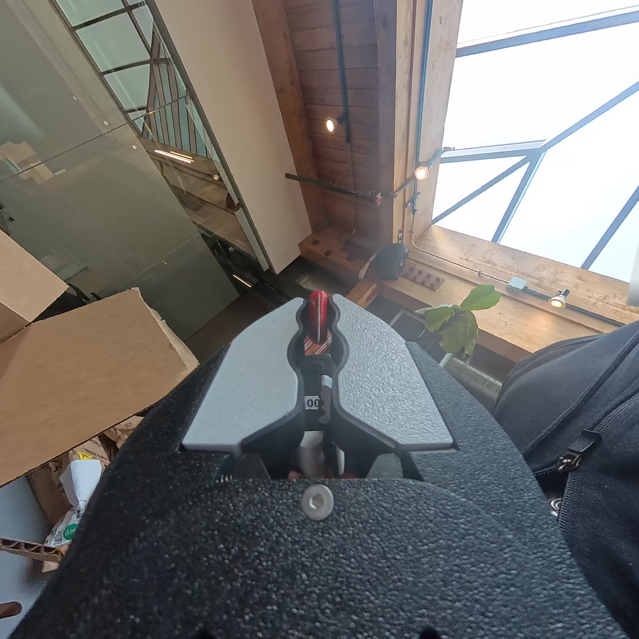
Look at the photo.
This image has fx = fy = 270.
Prompt: Depth reading at the surface at 95,143?
Response: 1.89 m

Prompt: Which has more distance from the camera: the surface at 507,285 or the surface at 549,353?
Response: the surface at 507,285

Prompt: Tell me whether the surface at 209,347 is closer to the camera than the surface at 405,209. Reply YES or NO.
Response: NO

Prompt: Guess how far the surface at 358,43 is from the lens.
Response: 2.03 m

Prompt: Distance of the surface at 97,201 from the lens?
Response: 2.03 m

